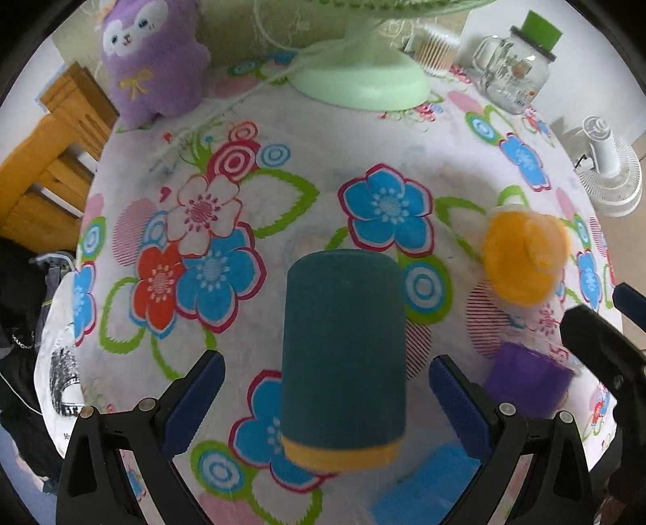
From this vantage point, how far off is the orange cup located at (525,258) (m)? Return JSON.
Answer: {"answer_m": 0.130}
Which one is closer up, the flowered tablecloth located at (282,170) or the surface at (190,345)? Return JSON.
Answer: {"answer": "surface at (190,345)"}
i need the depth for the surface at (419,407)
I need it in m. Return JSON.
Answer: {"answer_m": 0.148}
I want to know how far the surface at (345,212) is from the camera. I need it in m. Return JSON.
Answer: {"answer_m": 0.179}
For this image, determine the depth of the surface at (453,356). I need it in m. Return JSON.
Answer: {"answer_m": 0.156}
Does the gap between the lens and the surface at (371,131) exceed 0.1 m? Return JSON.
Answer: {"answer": true}
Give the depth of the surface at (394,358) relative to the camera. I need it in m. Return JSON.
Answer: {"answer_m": 0.115}
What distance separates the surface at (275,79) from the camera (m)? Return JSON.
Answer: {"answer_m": 0.216}
